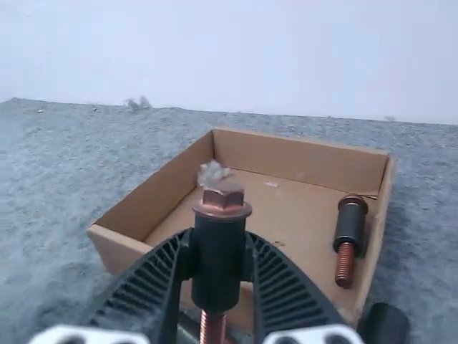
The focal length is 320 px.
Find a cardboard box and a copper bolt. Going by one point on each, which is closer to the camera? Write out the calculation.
Cardboard box: pixel (295, 179), depth ≈ 29.0 cm
Copper bolt: pixel (346, 254), depth ≈ 20.1 cm
Depths: 20.1 < 29.0
Answer: copper bolt
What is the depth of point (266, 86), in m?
0.414
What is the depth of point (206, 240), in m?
0.109
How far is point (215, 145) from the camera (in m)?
0.313
